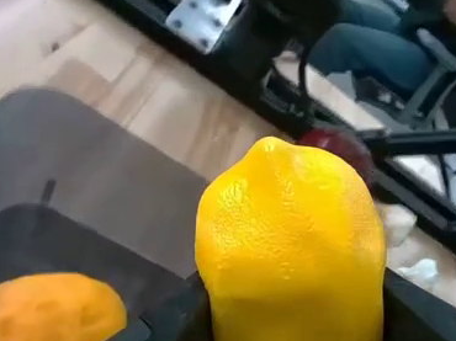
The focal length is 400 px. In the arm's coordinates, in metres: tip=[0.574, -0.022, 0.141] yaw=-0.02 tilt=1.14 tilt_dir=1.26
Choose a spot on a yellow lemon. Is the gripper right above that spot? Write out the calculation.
Yellow lemon: at (290, 260)
Spot straight below the gripper: (294, 288)
Error right in the picture ~ -0.018 m
Error up in the picture ~ -0.008 m, ignoring height (the point only appears above the landing spot because of the viewpoint)
Picture right, in the arm's axes = (cos(yaw), sin(yaw)) = (cos(-0.02), sin(-0.02)) = (1.000, -0.020)
Picture up, in the arm's axes = (-sin(yaw), cos(yaw)) = (0.020, 1.000)
Move = error right * picture right + error up * picture up = -0.018 * (1.000, -0.020) + (-0.008) * (0.020, 1.000) = (-0.018, -0.008) m
Target = tip + move = (0.574, -0.022) + (-0.018, -0.008) = (0.556, -0.030) m
Distance to move = sqrt((-0.018)**2 + (-0.008)**2) = 0.01970 m
Lined up (within 0.02 m)? 0.01970 < 0.02, so yes
